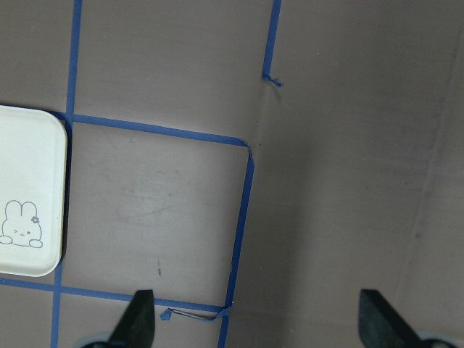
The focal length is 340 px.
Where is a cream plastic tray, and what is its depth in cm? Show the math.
Position in the image: (32, 135)
Opposite edges: (33, 110), (33, 275)
Apparent size = 275 − 110 = 165 px
Real size ≈ 22.6 cm
Distance = focal length × real size / apparent size = 340 × 22.6 / 165 = 46.6 cm
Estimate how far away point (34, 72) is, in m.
0.422
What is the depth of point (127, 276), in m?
0.470
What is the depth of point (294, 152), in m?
0.446
